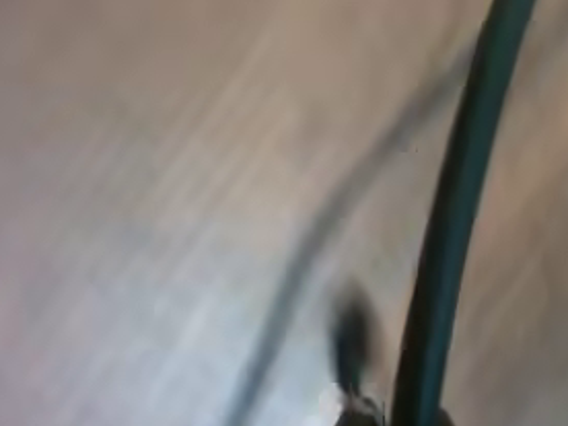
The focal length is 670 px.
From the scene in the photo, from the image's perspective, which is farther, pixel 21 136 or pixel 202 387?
pixel 21 136

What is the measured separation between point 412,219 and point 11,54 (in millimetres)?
171

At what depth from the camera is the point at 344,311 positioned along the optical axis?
0.830 feet

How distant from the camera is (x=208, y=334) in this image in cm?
25.9

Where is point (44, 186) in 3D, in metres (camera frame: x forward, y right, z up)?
(0.275, -0.089, 0.011)

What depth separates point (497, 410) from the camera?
0.240 metres

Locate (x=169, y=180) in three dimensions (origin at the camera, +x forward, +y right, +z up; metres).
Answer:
(0.269, -0.042, 0.013)

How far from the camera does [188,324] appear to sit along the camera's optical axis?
26.0cm

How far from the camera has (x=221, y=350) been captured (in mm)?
257

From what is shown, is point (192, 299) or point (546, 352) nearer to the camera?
point (546, 352)

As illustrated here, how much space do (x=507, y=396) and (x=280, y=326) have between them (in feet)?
0.290

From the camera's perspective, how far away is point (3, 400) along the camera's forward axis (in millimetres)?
265

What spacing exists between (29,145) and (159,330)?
0.088 meters

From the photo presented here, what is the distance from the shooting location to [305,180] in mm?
262

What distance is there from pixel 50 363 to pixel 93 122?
0.091 m

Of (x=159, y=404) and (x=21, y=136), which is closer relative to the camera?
(x=159, y=404)

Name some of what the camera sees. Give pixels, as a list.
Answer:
- held cable (468, 132)

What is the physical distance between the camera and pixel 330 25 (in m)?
0.269
